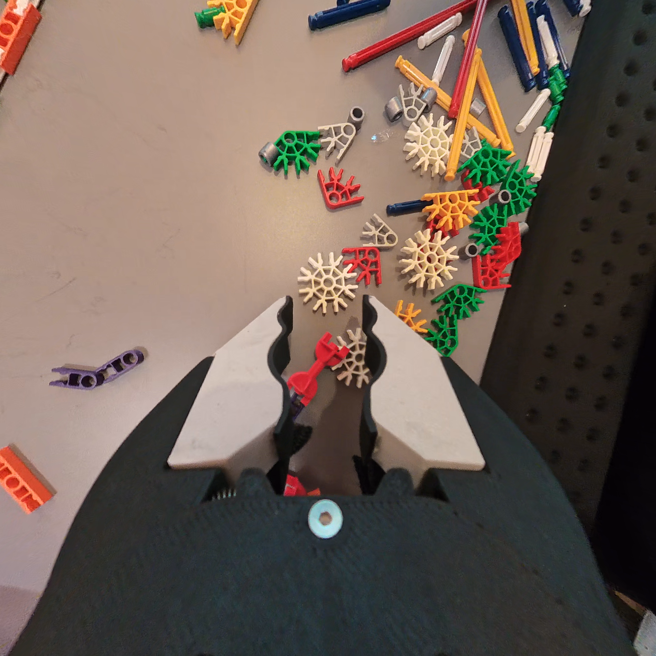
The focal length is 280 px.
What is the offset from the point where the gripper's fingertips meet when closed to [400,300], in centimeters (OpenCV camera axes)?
(4.7, -0.3, 2.9)

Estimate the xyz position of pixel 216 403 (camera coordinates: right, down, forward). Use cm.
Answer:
(-3.1, 2.1, 7.6)

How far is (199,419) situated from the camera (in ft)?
0.235

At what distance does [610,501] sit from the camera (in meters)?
0.191

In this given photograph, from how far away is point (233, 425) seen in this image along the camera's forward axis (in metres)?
0.070

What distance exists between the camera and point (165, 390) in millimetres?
165

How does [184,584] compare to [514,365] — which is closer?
[184,584]

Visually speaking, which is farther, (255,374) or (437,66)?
(437,66)

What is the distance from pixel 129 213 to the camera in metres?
0.161

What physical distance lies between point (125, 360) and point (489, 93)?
11.26 inches

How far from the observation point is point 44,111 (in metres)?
0.153

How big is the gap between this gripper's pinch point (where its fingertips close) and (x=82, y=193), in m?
0.153

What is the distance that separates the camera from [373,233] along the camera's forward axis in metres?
0.175

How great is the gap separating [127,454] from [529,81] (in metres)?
0.298

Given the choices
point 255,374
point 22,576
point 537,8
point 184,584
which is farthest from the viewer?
point 537,8

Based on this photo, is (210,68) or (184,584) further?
(210,68)

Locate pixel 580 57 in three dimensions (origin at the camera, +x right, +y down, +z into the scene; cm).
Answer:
(17.5, -18.8, 19.1)

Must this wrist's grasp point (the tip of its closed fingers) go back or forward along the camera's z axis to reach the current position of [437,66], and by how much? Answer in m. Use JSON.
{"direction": "forward", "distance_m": 0.028}

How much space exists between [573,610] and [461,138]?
21.6 cm

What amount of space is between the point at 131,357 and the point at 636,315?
0.325 m

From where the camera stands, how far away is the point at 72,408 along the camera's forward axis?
0.158m

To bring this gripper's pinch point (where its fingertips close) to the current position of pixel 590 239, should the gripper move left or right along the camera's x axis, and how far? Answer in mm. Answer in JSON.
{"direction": "right", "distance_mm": 172}

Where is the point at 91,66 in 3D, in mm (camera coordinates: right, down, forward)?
(-134, -148, 156)

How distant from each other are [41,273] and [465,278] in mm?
258

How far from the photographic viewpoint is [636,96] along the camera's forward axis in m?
0.182

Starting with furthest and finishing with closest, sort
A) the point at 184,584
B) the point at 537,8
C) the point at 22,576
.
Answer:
the point at 537,8, the point at 22,576, the point at 184,584

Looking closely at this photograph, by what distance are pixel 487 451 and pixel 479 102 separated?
221mm
